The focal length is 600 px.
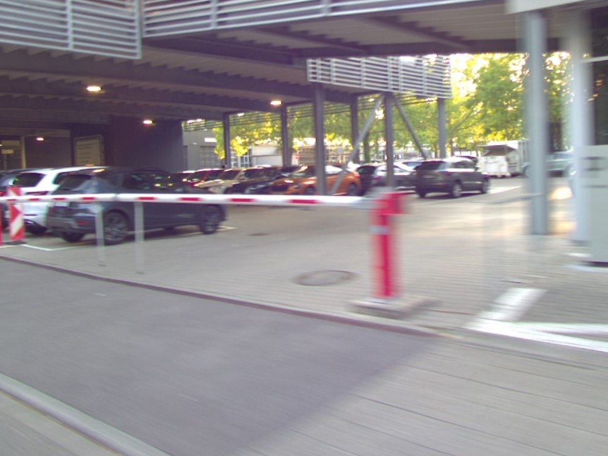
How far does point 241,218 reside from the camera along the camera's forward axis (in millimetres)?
17891

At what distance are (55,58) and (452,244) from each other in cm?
1576

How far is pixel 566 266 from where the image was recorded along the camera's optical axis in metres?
6.92

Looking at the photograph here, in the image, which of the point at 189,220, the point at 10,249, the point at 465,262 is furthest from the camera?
the point at 189,220

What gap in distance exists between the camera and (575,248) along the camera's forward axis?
7956 mm

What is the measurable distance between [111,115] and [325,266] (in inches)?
1072

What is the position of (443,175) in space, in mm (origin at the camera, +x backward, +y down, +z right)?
(-23671, -2058, 5566)

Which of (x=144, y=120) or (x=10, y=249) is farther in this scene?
(x=144, y=120)

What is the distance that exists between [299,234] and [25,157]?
4069 cm

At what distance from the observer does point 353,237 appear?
11.2 meters

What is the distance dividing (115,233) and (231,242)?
7.59ft

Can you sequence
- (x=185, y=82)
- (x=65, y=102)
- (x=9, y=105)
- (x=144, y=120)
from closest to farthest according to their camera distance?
(x=185, y=82)
(x=9, y=105)
(x=65, y=102)
(x=144, y=120)

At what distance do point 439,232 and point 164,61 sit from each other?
13813mm

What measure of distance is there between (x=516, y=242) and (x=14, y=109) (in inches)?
1055

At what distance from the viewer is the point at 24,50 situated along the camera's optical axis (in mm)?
18486

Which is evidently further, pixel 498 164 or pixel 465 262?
pixel 498 164

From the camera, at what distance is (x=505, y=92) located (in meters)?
48.1

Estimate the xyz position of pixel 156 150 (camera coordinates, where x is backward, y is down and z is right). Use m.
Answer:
(-40.41, -5.13, -10.03)

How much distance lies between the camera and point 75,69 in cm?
1994

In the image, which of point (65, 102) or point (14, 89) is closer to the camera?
point (14, 89)

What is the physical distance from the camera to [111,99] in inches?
1049

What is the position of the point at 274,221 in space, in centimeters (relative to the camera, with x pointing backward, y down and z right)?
(-1678, -21, -83)

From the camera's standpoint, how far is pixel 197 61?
2112cm
